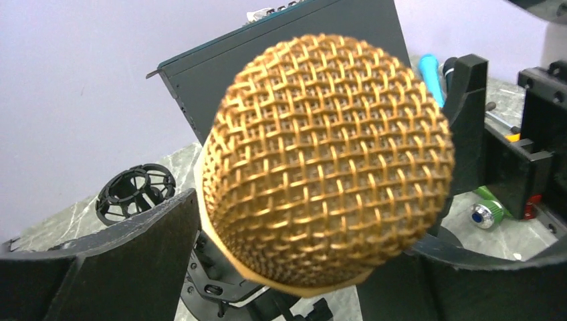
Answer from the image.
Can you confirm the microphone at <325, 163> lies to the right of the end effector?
Yep

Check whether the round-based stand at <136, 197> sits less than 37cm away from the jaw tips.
Yep

